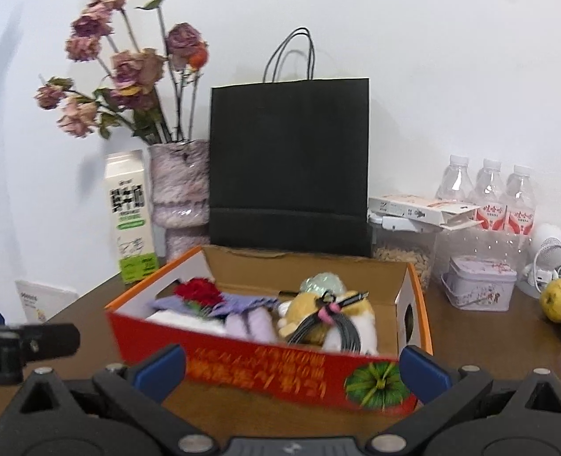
Q1. For this image, is the camera closer to pixel (133, 17) or not, when compared with pixel (452, 152)?
A1. nope

Q2. For this image, is the camera closer to pixel (41, 219) or not, when compared with pixel (466, 89)?
A2. nope

Q3. For this image, is the camera closer to pixel (308, 298) or not, when compared with pixel (251, 104)?
A3. yep

Q4. Less than 30 cm between the lens and pixel (208, 167)?
A4. nope

Q5. How far from pixel (466, 89) is pixel (452, 152)? Measure in centimetres.
A5. about 12.0 cm

Q6. Give the 3D distance separating pixel (308, 298) and pixel (41, 219). Measure in centimetres.
A6. about 90.4 cm

Q7. Tell me the distance between pixel (133, 17) and pixel (208, 167). Measure in centimetres.
A7. about 46.4 cm

